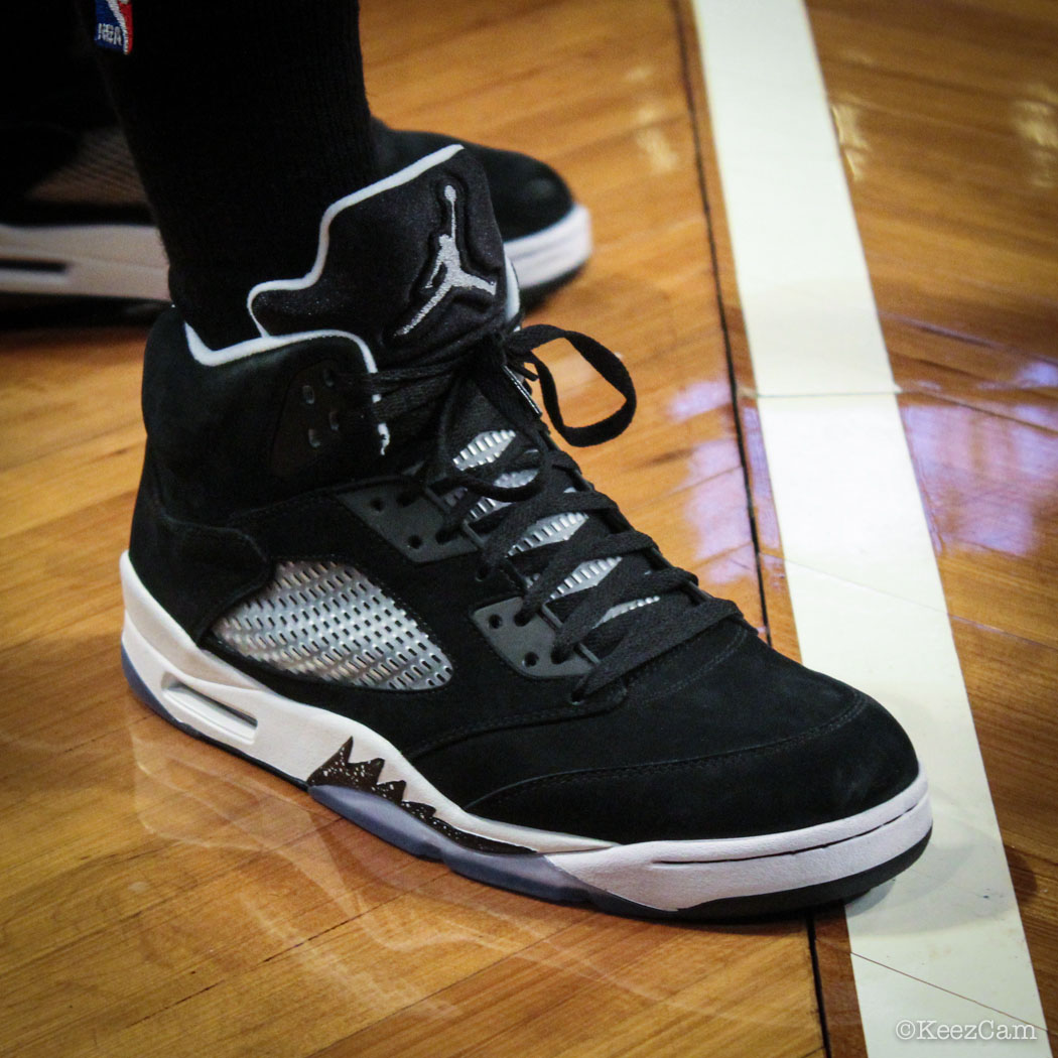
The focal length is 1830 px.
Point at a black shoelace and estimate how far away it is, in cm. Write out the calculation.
Position in the image: (549, 500)
Opposite edges: (444, 357), (660, 652)
Apparent span = √((660 - 444)² + (652 - 357)²) = 366 px
Actual span ≈ 13.3 cm
Depth = focal length × actual span / apparent span = 1830 × 13.3 / 366 = 66.5 cm
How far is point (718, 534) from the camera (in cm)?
83.4
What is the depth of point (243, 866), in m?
0.687
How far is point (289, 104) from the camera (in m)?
0.623
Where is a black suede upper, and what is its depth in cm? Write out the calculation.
Position in the image: (490, 706)
Opposite edges: (146, 400), (812, 823)
Apparent span = √((812 - 146)² + (823 - 400)²) = 789 px
Actual span ≈ 28.4 cm
Depth = focal length × actual span / apparent span = 1830 × 28.4 / 789 = 65.9 cm
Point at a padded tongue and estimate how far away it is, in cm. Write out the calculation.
Position in the image: (400, 266)
Opposite edges: (265, 332), (493, 219)
Apparent span = √((493 - 265)² + (332 - 219)²) = 254 px
Actual span ≈ 8.9 cm
Depth = focal length × actual span / apparent span = 1830 × 8.9 / 254 = 64.1 cm
